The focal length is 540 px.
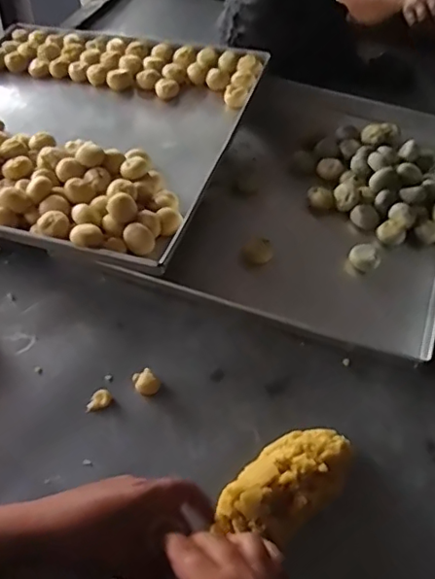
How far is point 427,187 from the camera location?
0.804 metres

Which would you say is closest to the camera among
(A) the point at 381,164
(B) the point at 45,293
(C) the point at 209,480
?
(C) the point at 209,480

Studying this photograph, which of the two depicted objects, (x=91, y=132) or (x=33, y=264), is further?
(x=91, y=132)

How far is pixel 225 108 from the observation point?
88.1 centimetres

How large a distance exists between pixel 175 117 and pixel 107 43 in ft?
0.783

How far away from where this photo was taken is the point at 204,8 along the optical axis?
4.169 feet

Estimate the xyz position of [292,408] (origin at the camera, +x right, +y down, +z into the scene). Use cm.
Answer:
(8.4, 13.5, 60.3)

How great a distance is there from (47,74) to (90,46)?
92mm

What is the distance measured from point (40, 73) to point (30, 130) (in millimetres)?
159

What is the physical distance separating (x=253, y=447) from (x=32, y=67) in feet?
2.549

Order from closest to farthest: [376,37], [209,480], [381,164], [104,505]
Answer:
[104,505], [209,480], [381,164], [376,37]

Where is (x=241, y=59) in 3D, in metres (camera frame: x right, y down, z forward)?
(0.040, -0.384, 0.931)

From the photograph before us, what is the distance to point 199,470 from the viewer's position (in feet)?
1.830

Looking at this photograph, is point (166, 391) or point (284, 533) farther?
point (166, 391)

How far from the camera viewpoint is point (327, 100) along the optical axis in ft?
3.066

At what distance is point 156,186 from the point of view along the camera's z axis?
2.454 ft

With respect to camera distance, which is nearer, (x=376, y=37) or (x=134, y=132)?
(x=134, y=132)

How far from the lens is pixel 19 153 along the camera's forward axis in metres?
0.783

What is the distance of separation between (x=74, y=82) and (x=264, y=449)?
71.3cm

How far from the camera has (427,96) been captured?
1.034 m

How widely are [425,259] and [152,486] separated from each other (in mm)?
510

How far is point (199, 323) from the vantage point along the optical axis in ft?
2.194

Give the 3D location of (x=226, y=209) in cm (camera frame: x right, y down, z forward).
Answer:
(1.2, -11.4, 78.4)
